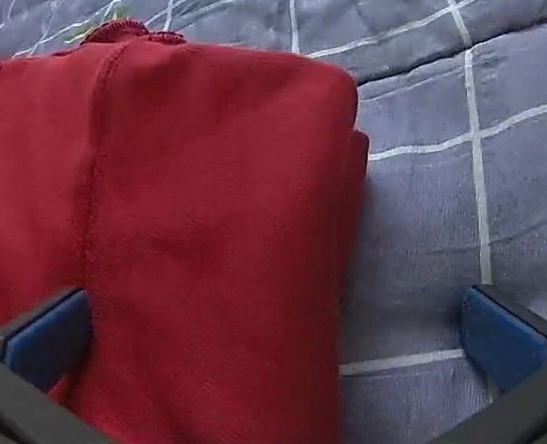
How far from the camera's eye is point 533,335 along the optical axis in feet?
0.324

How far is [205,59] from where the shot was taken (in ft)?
0.555

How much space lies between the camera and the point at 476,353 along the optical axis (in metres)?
0.127

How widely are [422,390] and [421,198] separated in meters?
0.059

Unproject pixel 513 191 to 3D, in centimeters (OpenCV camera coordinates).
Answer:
(7.0, -0.8, 15.8)

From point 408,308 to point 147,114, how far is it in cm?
9.8

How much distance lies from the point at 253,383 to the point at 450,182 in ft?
0.286

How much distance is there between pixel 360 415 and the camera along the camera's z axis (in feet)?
0.471

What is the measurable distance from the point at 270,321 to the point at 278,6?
0.174 m

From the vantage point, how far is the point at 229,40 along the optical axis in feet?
0.830

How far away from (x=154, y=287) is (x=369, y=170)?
8.1 cm

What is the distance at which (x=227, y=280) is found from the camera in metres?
0.133

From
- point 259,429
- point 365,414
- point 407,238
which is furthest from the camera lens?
point 407,238

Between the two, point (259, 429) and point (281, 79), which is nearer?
point (259, 429)

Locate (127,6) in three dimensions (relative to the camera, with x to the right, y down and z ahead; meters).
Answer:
(-0.090, -0.130, 0.327)

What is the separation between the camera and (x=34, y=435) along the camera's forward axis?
0.064 metres

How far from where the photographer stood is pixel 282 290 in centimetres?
12.9

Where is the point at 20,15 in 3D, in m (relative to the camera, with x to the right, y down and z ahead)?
(-0.208, -0.165, 0.418)

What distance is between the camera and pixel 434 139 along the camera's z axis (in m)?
0.179

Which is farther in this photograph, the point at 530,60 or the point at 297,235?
the point at 530,60

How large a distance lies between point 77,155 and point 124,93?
0.089ft

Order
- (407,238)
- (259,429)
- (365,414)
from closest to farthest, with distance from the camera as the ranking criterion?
(259,429), (365,414), (407,238)
